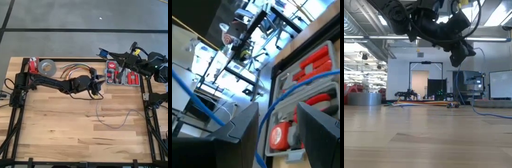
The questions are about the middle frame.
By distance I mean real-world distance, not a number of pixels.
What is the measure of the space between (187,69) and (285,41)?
2913 millimetres

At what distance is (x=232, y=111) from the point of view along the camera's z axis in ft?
11.212

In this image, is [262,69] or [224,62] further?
[262,69]

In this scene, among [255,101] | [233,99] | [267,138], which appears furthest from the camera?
[233,99]

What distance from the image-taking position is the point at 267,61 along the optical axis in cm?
318.5

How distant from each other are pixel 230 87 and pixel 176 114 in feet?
6.398

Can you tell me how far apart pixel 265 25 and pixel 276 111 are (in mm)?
2486

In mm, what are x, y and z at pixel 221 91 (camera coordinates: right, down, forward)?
(-1081, 227, 4759)

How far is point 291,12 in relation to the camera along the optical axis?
2772mm

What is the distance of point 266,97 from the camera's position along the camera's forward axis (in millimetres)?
2400

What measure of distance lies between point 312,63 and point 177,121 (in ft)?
10.003

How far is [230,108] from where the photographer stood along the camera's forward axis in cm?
370.3

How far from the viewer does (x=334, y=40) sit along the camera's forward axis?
0.364 metres

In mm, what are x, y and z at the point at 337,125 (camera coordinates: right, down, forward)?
(38, 19, 68)

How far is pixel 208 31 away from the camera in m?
3.449

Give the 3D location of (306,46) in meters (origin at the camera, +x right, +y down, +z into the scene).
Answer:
(0.153, -0.112, 0.448)

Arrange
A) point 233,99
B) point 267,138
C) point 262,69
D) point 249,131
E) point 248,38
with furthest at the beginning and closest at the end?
point 233,99 → point 262,69 → point 248,38 → point 267,138 → point 249,131

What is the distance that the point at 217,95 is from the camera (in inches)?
184.44

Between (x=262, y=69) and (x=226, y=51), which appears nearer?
(x=226, y=51)

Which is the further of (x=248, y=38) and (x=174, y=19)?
(x=174, y=19)

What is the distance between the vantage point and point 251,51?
3.248m

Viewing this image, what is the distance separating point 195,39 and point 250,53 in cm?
149.4

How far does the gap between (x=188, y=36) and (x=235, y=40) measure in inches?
84.53
